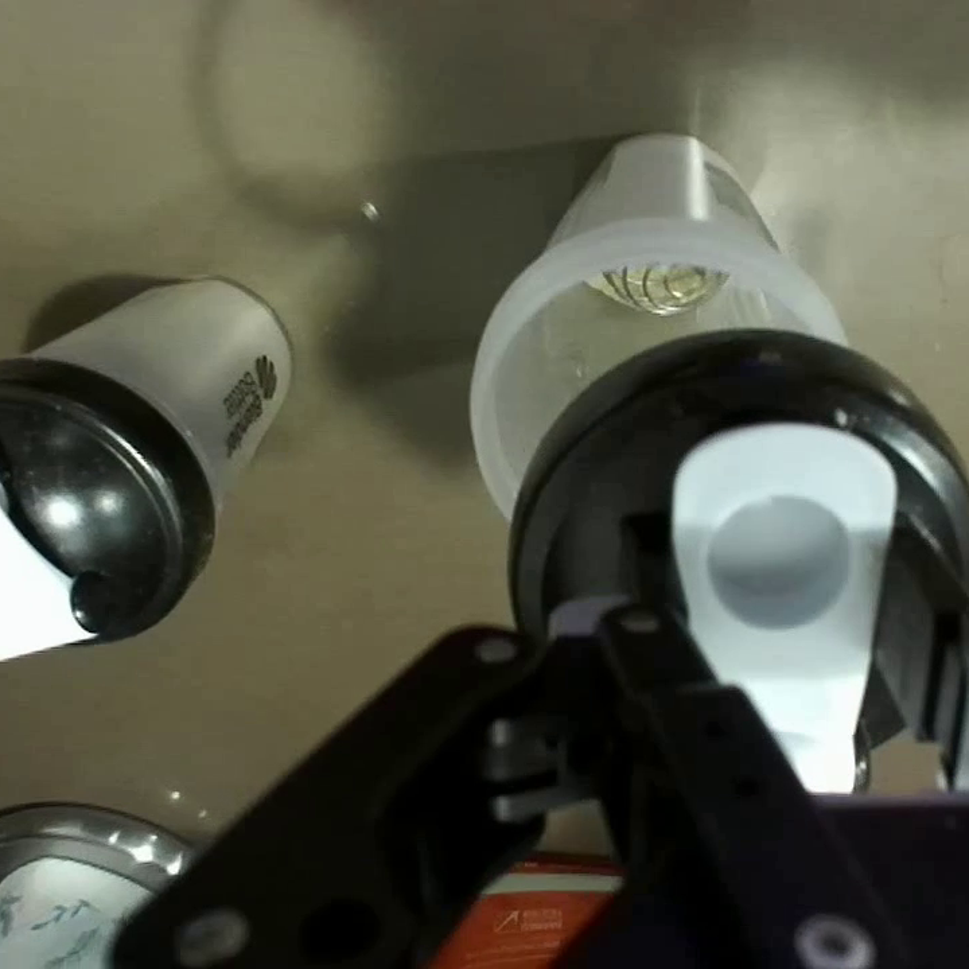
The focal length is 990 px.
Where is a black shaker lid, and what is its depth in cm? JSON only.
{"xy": [89, 459], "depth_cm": 28.8}
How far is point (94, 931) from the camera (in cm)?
54.6
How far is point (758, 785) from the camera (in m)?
0.090
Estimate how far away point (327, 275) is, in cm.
40.9
